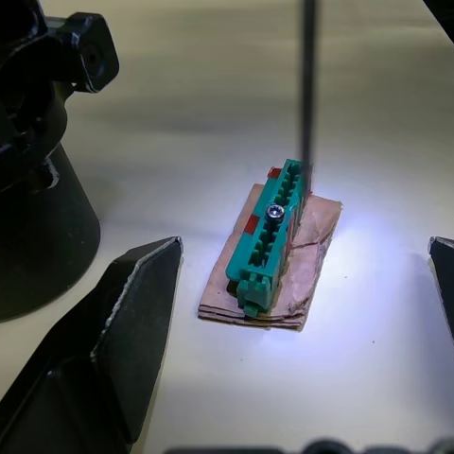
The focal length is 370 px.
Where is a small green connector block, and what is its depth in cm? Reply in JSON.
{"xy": [257, 259], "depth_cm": 9.3}
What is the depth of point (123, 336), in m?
0.065
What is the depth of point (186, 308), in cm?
10.0
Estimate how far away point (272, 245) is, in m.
0.092
